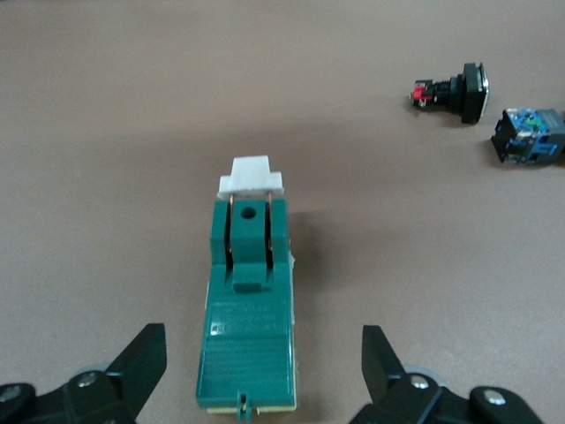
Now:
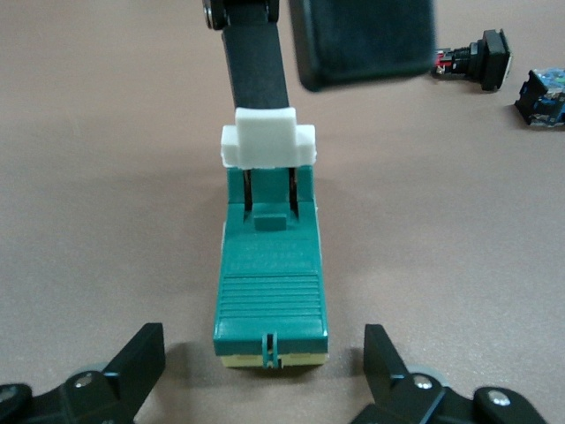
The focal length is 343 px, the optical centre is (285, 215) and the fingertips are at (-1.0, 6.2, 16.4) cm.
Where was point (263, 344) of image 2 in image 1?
[238, 403]
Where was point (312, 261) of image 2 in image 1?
[283, 323]
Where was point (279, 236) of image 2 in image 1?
[255, 298]
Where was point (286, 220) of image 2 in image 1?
[261, 284]
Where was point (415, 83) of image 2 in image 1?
[397, 114]
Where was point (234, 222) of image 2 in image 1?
[216, 282]
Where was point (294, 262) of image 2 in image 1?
[267, 324]
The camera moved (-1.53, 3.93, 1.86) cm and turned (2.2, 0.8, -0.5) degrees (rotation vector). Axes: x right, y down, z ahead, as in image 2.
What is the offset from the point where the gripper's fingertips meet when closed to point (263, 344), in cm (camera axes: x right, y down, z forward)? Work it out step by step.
Match in image 1: (238, 403)
Lens distortion: small
Corrected for the turn = (238, 403) rotated by (-2.2, -0.8, 0.5) degrees = (230, 420)
Shift in y = 420 − 344 = 76 px
Pixels from centre = 420 − 215 = 205 px
Depth = (focal length × move down − pixels from centre × move ahead) / shift = (343 × 3.93 − 205 × 1.86) / 76 = (1347.99 − 381.3) / 76 = 966.69 / 76 = 12.7 cm
Right of the camera = (x − centre x) × depth / focal length = (263 − 285) × 12.7 / 343 = -0.8 cm
Down from the camera = (y − centre y) × depth / focal length = (344 − 215) × 12.7 / 343 = 4.8 cm
Offset = (right, down, depth) − fingertips = (-0.8, 4.8, 12.7) − (-1.0, 6.2, 16.4) = (0.2, -1.4, -3.7) cm
Is that point where the fingertips would close? maybe
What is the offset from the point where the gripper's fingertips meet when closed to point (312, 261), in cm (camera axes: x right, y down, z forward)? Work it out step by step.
Match in image 1: (283, 323)
Lens distortion: small
Corrected for the turn = (283, 323) rotated by (-2.2, -0.8, 0.5) degrees = (277, 338)
Shift in y = 338 − 261 = 77 px
Pixels from centre = 338 − 215 = 123 px
Depth = (focal length × move down − pixels from centre × move ahead) / shift = (343 × 3.93 − 123 × 1.86) / 77 = (1347.99 − 228.78) / 77 = 1119.21 / 77 = 14.5 cm
Right of the camera = (x − centre x) × depth / focal length = (312 − 285) × 14.5 / 343 = 1.1 cm
Down from the camera = (y − centre y) × depth / focal length = (261 − 215) × 14.5 / 343 = 1.9 cm
Offset = (right, down, depth) − fingertips = (1.1, 1.9, 14.5) − (-1.0, 6.2, 16.4) = (2.1, -4.3, -1.9) cm
Is that point where the fingertips would close? no
